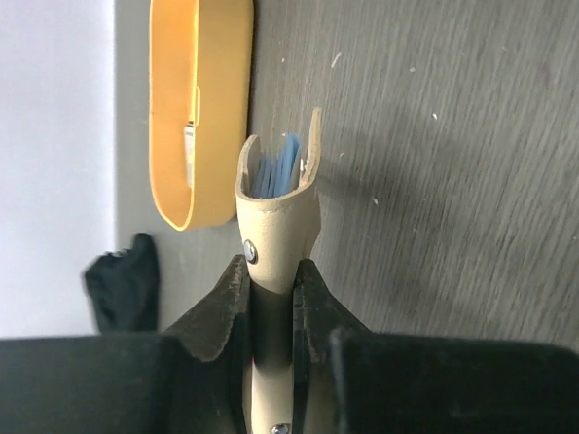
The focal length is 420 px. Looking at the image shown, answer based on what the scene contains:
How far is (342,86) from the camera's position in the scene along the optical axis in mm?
215

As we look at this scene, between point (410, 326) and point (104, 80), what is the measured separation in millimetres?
637

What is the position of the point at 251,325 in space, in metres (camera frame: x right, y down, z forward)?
(-0.011, 0.031, 0.119)

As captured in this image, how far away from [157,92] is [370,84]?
0.21m

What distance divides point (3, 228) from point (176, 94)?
0.49m

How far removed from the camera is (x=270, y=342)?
0.401ft

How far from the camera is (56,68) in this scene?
61.4 cm

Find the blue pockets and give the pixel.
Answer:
(278, 169)

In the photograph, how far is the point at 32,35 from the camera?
583 millimetres

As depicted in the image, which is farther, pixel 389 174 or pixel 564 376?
pixel 389 174

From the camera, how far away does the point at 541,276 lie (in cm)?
14.4

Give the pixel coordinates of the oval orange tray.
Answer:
(196, 95)

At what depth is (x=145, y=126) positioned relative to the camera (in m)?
0.51

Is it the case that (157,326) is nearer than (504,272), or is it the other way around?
(504,272)

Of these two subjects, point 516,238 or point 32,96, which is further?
point 32,96

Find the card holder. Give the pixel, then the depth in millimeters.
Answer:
(278,207), 113 millimeters

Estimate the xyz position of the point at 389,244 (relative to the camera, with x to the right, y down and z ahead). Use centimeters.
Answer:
(4.7, 1.3, 19.8)

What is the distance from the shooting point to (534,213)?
144mm

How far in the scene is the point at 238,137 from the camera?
29.1 centimetres

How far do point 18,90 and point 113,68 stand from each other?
0.14 meters
